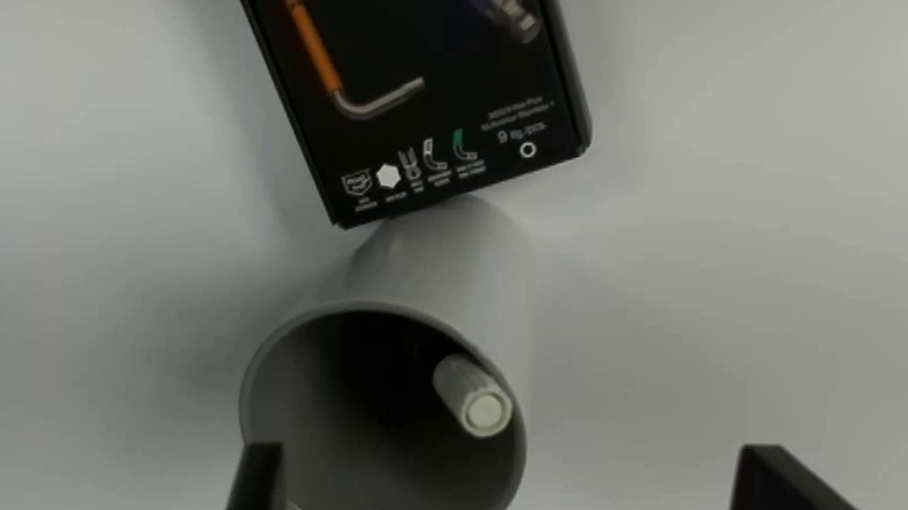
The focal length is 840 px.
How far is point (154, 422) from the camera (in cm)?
42.8
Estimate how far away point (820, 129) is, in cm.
28.6
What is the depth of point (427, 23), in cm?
27.0
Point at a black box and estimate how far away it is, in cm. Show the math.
Position in the image: (416, 48)
Edge pixels: (282, 95), (563, 21)
Apparent span = √((563 − 282)² + (95 − 21)²) = 291 px
Real span ≈ 9.7 cm
Depth = focal length × real span ÷ apparent span = 840 × 9.7 ÷ 291 = 28.0 cm
